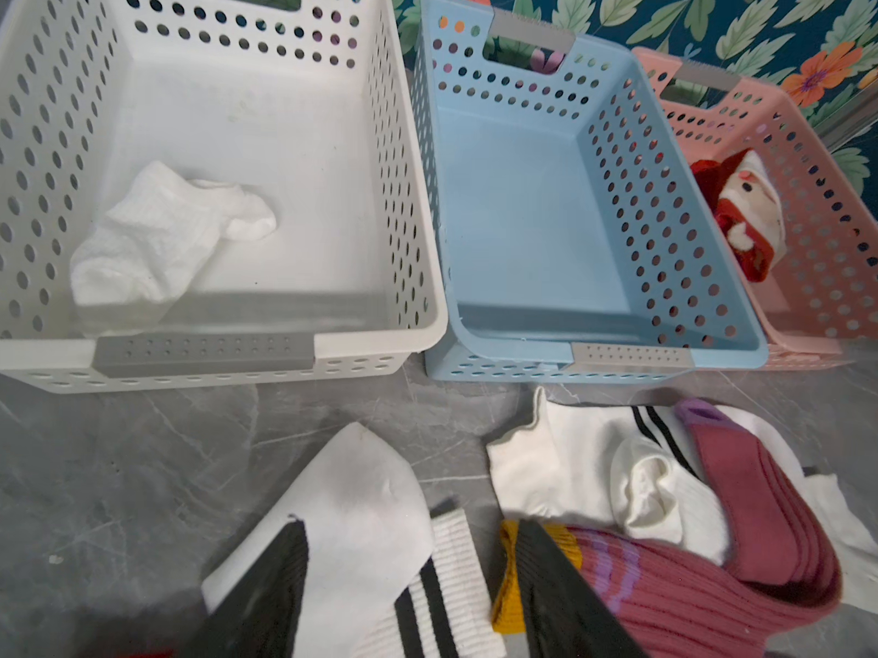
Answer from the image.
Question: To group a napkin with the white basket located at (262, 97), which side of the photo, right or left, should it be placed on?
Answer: left

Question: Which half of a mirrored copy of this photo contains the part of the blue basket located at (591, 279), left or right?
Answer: left

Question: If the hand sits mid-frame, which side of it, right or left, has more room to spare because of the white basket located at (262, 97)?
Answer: right

